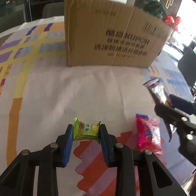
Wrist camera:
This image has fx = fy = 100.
Question: I need to know which is nearer the camera, the small green candy at (85, 130) or pixel (59, 120).
Answer: small green candy at (85, 130)

Question: In three-dimensional space, how far apart are pixel (59, 120) and the small green candy at (85, 130) in millimeters? Roughly is fine. Number only.
Answer: 54

Question: quick q: pixel (36, 30) farther from cam than pixel (87, 50)? True or false?
Answer: True

Question: Along the viewing direction, how far away is pixel (47, 57) in millimeters? Roughly is fine. Number only.
Answer: 205

Question: Of the two, pixel (70, 163) and pixel (91, 93), which one is farther back?
Answer: pixel (91, 93)

Question: How far does the camera sit from pixel (134, 95) in millimeters? Roughly is fine. Number only.
Answer: 195

Question: Distance between pixel (36, 30) and pixel (91, 93) please
Answer in millimeters. Roughly is fine. Number only.
Answer: 401

